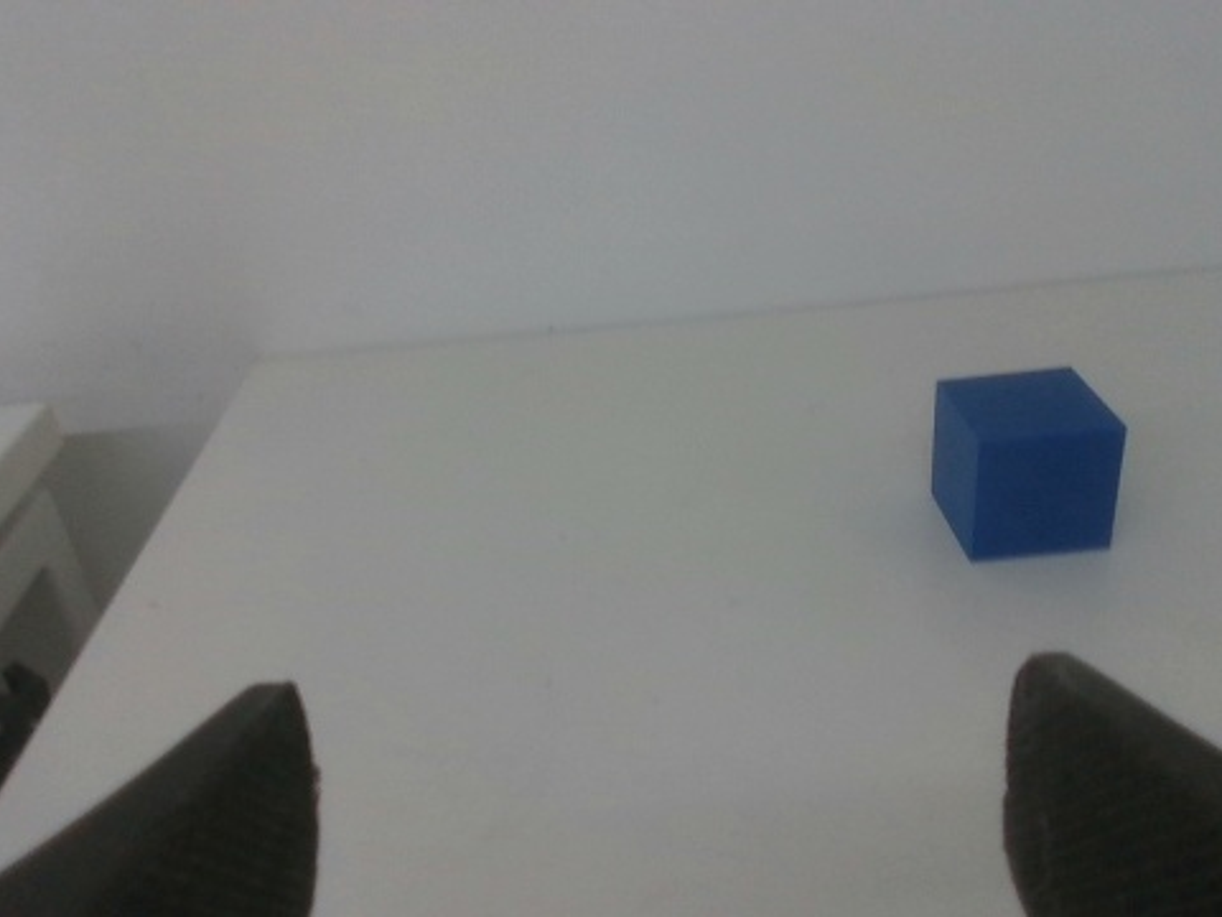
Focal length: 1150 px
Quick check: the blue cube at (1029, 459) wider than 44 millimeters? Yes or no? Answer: Yes.
